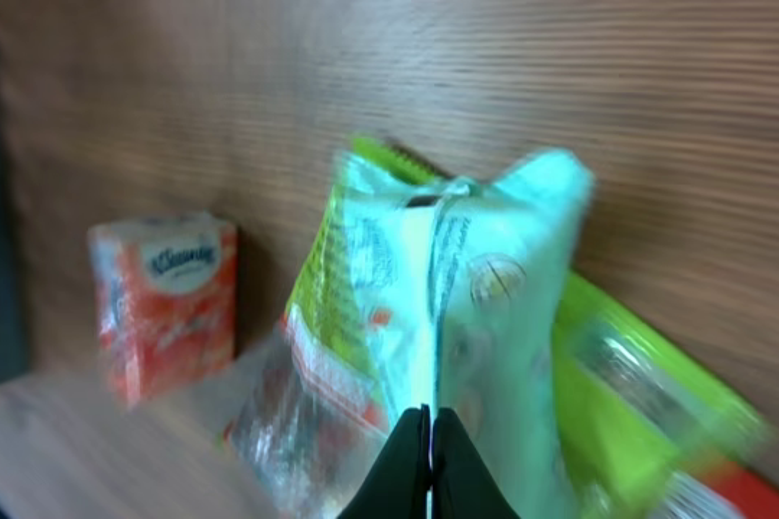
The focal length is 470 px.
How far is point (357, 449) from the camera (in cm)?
16.7
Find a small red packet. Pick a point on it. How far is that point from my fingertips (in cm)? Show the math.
Where the fingertips would meet: at (428, 429), depth ≈ 9.5 cm
Small red packet: at (163, 258), depth ≈ 18.3 cm
Forward = object depth - fingertip depth = 18.3 - 9.5 = 8.8 cm
Right of the fingertips ≈ -10.5 cm
Down from the fingertips ≈ -3.5 cm
Straight-line distance = √(forward² + right² + down²) = √(8.8² + (-10.5)² + (-3.5)²) = 14.1 cm
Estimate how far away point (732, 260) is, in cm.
11.8
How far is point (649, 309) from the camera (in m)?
0.131
